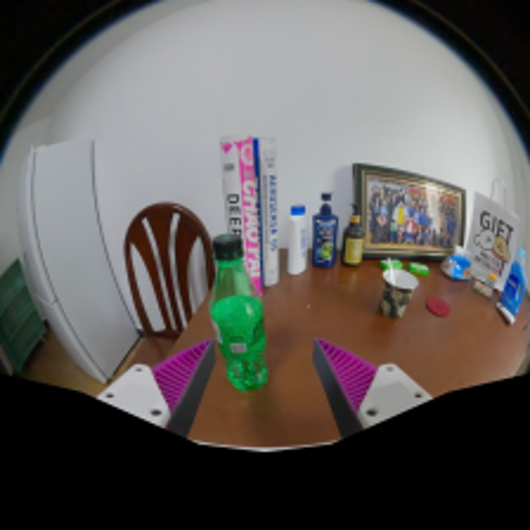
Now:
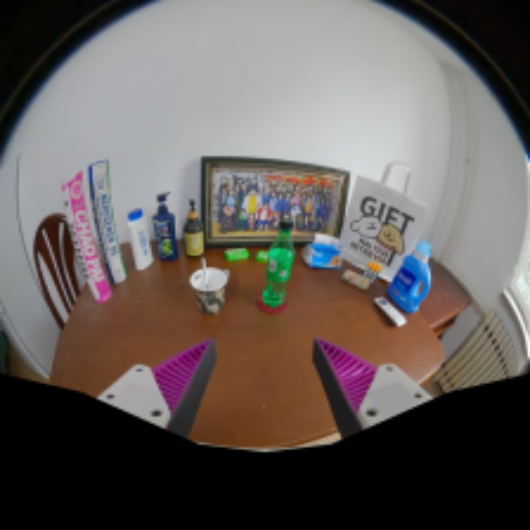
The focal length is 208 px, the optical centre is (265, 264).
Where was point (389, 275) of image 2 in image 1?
[500, 285]
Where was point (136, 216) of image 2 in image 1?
[298, 212]
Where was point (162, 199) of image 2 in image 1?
[326, 199]
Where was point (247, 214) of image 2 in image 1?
[396, 225]
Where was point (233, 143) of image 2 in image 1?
[378, 154]
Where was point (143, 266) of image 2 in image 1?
[298, 270]
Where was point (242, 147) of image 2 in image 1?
[386, 159]
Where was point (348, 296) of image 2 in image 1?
[482, 303]
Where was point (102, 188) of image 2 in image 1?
[272, 167]
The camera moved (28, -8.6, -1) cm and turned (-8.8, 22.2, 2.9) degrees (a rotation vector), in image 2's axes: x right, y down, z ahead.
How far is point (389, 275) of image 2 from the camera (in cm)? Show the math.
Match in image 1: (500, 285)
Lens distortion: too large to triangulate
Depth by eye ≈ 71.6 cm
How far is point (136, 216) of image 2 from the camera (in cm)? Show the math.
Match in image 1: (298, 212)
Lens distortion: too large to triangulate
Depth by eye ≈ 55.2 cm
